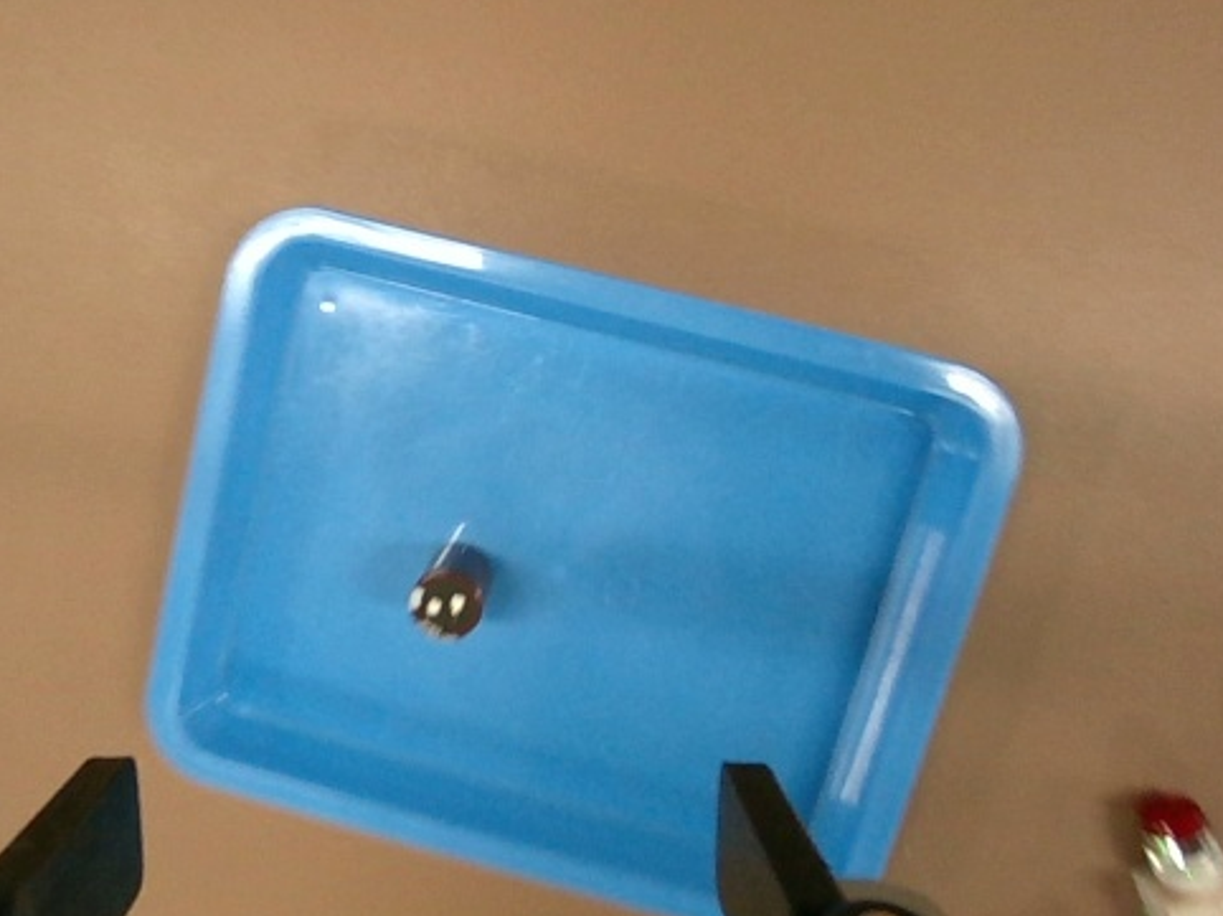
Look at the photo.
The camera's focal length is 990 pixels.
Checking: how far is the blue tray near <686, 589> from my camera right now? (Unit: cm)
about 44.1 cm
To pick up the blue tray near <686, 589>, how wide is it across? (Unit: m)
about 0.332 m
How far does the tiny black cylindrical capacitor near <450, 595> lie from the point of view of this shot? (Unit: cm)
about 40.2 cm
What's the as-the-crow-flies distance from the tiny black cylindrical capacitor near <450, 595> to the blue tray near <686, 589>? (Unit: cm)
about 11.1 cm
